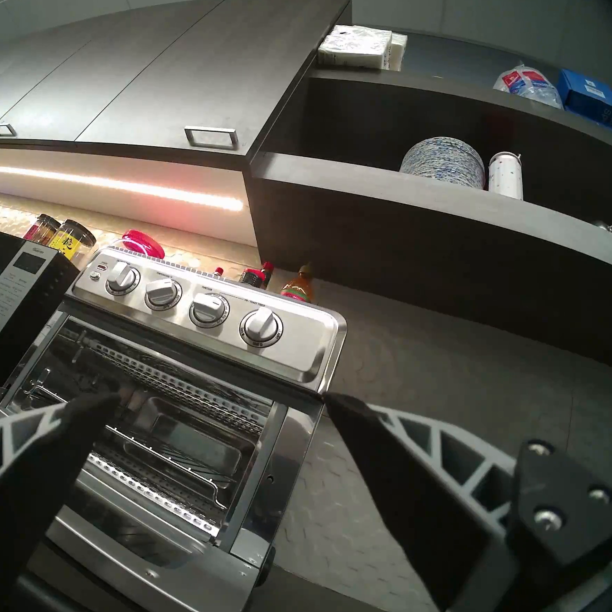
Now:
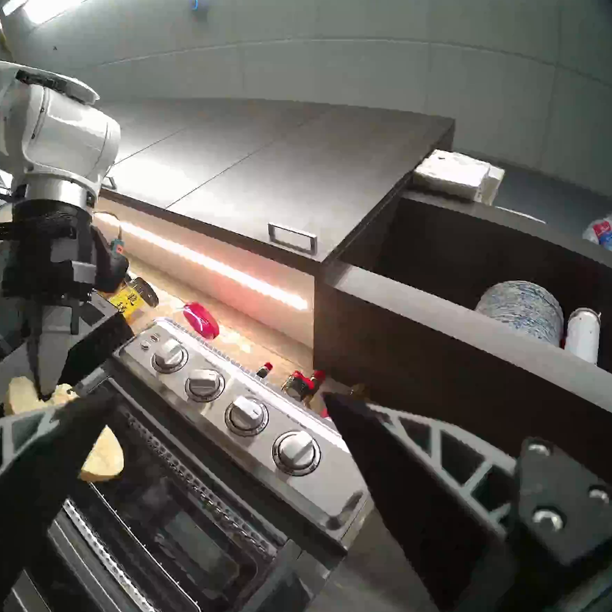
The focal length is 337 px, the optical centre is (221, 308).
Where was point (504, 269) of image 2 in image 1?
[420, 129]
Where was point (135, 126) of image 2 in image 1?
[20, 66]
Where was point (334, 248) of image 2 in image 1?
[255, 139]
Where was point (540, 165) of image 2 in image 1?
[443, 29]
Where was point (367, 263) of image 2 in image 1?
[290, 148]
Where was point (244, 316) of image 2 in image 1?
[183, 232]
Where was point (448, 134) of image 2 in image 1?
[345, 9]
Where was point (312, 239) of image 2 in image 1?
[231, 134]
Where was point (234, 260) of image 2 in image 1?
[159, 176]
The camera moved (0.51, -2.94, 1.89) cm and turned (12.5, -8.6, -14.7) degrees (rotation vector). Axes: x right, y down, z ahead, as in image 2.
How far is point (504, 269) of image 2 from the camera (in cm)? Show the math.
In image 1: (420, 129)
Lens distortion: too large to triangulate
Estimated depth: about 70.7 cm
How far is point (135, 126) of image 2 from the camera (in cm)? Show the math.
In image 1: (20, 66)
Lens distortion: too large to triangulate
Estimated depth: about 152.5 cm
